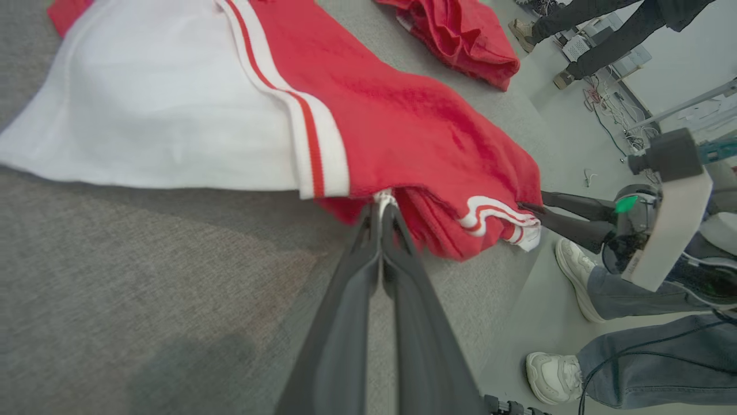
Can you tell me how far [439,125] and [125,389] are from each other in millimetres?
217

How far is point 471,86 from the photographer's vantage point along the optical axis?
321mm

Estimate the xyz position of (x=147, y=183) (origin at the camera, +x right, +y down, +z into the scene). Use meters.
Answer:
(-0.085, -0.006, 0.106)

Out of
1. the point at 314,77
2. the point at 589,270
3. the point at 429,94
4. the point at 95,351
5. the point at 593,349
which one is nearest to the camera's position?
the point at 95,351

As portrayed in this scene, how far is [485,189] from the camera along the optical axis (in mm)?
219

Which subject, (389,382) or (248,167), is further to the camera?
(389,382)

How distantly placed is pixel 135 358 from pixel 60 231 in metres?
0.052

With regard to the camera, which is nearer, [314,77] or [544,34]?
[314,77]

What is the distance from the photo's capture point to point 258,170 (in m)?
0.109

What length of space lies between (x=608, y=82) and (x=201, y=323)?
375.3 cm

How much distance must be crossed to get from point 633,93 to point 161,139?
4.273 m

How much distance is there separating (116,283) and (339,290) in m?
0.090

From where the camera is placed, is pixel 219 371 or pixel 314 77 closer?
pixel 219 371

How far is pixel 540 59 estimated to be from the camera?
1.888 m

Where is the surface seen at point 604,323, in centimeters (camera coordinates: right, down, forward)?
(77.3, 40.8, 87.9)

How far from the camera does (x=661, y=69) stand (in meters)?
2.607

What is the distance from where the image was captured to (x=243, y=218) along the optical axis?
13.0cm

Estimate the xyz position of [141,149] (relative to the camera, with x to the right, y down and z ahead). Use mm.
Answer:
(-85, -18, 103)

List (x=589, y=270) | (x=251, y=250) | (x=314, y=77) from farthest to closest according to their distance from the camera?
(x=589, y=270) → (x=314, y=77) → (x=251, y=250)

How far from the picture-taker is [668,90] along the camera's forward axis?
265.5cm

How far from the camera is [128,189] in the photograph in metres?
0.110

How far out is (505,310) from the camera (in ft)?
0.763

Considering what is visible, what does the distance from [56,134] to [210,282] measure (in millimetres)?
79
